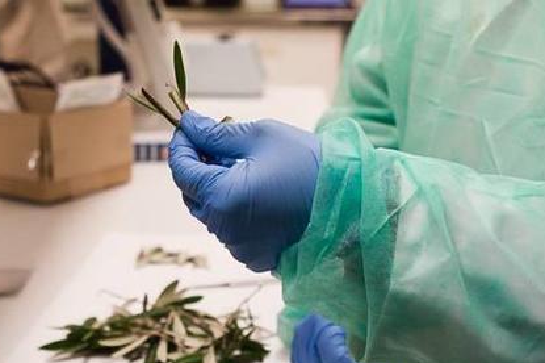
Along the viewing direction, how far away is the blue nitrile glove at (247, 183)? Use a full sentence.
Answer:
The camera sees the blue nitrile glove at (247, 183) at a depth of 1.19 metres.
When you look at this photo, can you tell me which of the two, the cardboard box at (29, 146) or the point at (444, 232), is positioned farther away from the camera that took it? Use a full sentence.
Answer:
Of the cardboard box at (29, 146) and the point at (444, 232), the camera is farther from the cardboard box at (29, 146).
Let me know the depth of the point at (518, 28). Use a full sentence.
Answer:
In camera coordinates, the point at (518, 28) has a depth of 1.43 metres.
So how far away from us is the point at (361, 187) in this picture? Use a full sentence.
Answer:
The range from the camera to the point at (361, 187) is 1.21 metres.
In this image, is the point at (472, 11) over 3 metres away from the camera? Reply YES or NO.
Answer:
NO
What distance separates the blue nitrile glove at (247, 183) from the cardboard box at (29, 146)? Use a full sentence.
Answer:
The distance separating the blue nitrile glove at (247, 183) and the cardboard box at (29, 146) is roughly 0.97 metres.
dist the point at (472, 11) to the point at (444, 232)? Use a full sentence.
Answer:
The estimated distance from the point at (444, 232) to the point at (472, 11) is 0.34 metres.
